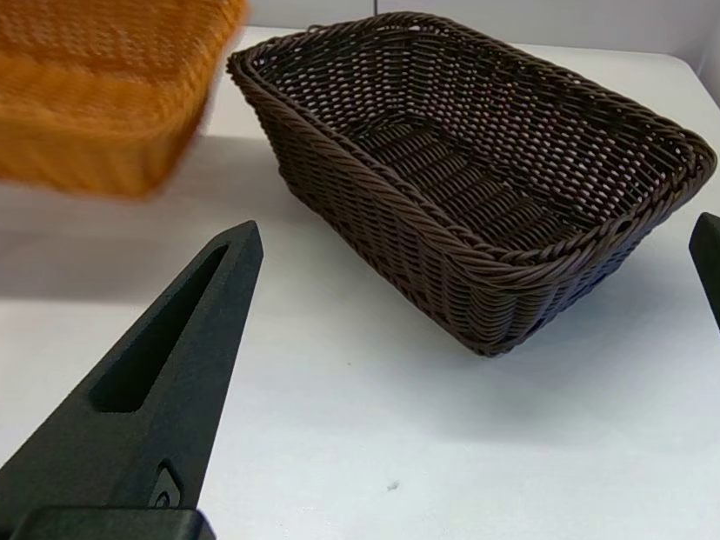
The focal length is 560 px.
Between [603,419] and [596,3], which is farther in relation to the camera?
[596,3]

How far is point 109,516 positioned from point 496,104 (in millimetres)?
474

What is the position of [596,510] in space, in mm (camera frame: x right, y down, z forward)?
(125, 126, 284)

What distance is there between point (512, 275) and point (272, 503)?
17.0 cm

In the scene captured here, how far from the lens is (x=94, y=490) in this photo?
0.231 ft

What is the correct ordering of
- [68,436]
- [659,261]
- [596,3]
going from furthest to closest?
1. [596,3]
2. [659,261]
3. [68,436]

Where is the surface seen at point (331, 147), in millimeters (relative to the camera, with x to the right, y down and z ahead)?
(-16, -75, 348)

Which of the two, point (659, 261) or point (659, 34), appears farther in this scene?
point (659, 34)

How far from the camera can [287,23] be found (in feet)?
2.512

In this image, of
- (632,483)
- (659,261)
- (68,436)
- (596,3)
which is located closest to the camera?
(68,436)

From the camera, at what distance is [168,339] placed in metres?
0.098

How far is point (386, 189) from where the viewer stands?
1.031 feet

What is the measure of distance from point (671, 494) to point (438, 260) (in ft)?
0.588

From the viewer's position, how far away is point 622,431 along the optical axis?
31.6cm

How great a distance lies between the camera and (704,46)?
69.1 cm

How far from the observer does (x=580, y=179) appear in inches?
16.86

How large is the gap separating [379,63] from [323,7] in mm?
272

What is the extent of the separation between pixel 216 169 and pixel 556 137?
0.303 meters

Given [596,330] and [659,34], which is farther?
[659,34]

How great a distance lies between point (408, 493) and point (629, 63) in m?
0.646

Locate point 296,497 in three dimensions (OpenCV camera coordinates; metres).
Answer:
(-0.032, 0.119, 0.300)

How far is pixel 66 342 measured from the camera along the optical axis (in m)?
0.381

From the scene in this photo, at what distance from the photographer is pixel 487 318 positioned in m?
0.303
